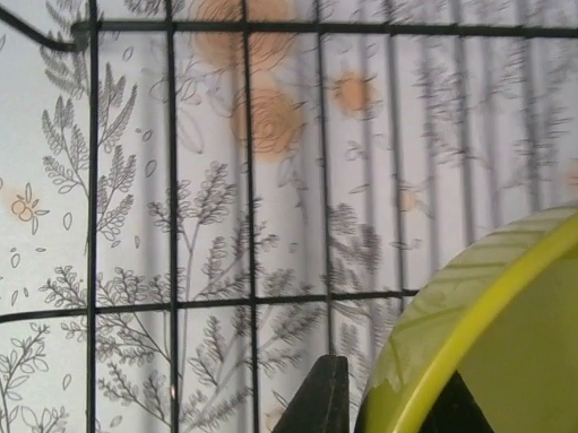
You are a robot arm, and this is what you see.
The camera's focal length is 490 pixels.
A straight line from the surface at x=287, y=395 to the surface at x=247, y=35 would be 13.9 cm long.
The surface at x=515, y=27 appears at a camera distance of 19.5 cm.
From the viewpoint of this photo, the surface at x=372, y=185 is 19.7 cm away.
